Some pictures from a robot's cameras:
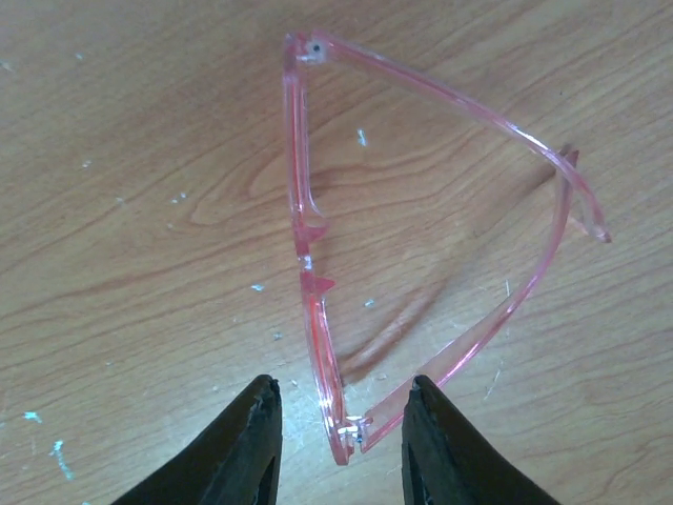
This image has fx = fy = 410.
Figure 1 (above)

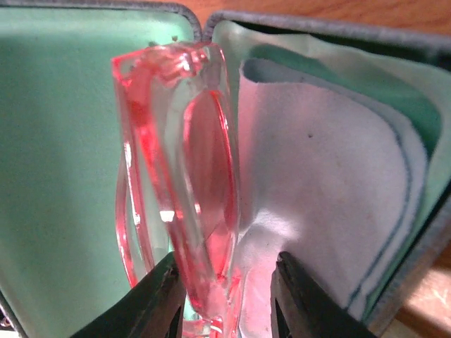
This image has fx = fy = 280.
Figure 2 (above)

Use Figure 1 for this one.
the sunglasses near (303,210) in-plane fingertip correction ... Left by 0.016 m and up by 0.009 m.
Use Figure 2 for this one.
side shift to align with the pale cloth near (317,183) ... Right by 0.022 m.
